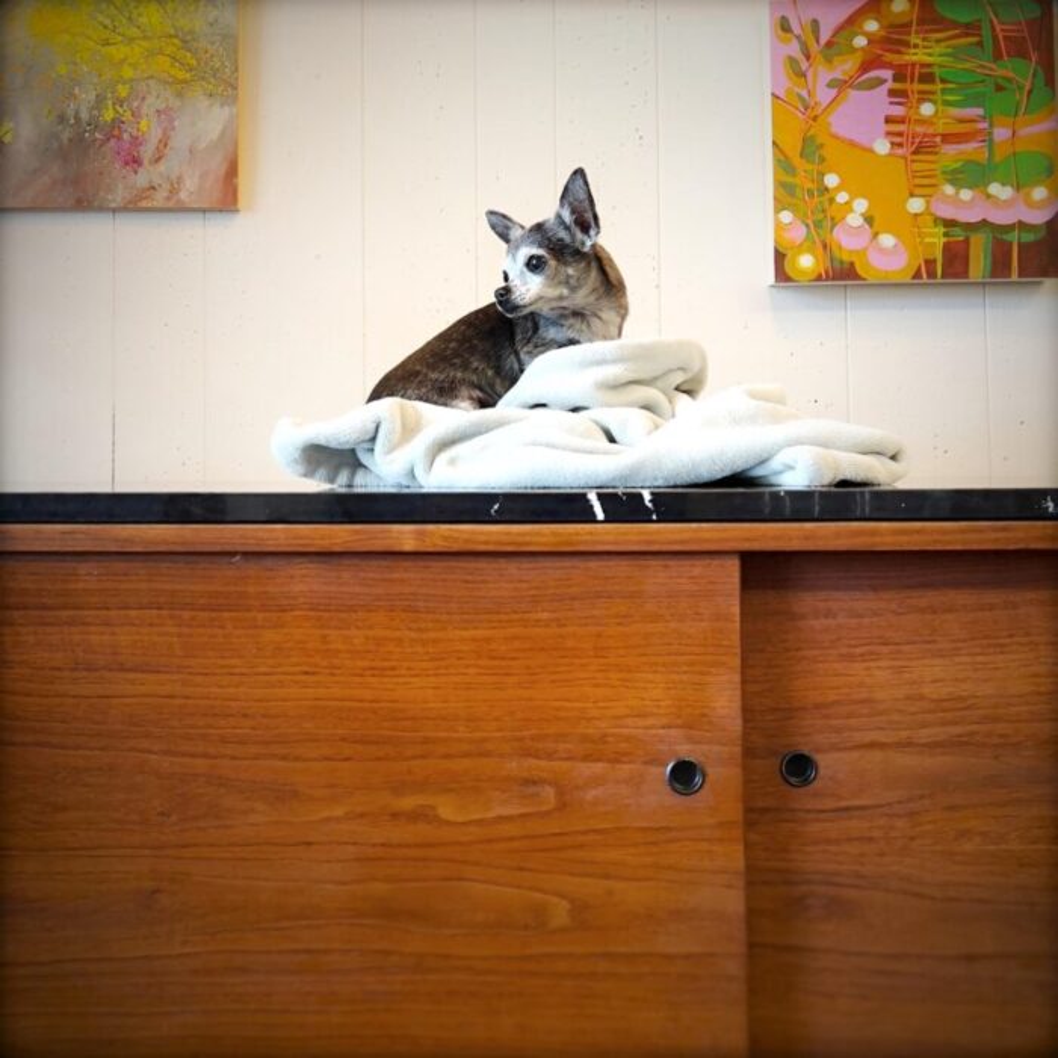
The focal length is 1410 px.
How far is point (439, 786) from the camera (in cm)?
116.2
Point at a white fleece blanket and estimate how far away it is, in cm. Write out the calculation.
Pixel: (594, 434)
Edge pixels: (272, 439), (889, 434)
Span in pixels = √((889 − 272)² + (439 − 434)²) = 617 px
Actual span ≈ 55.7 cm
Depth = focal length × actual span / span in pixels = 1410 × 55.7 / 617 = 127.3 cm
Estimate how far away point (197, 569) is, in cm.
117.7
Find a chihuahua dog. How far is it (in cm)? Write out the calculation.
Pixel: (523, 309)
Edge pixels: (369, 399), (596, 239)
Span in pixels = √((596 − 369)² + (399 − 239)²) = 278 px
Actual span ≈ 31.6 cm
Depth = focal length × actual span / span in pixels = 1410 × 31.6 / 278 = 160.3 cm
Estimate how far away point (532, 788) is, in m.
1.161
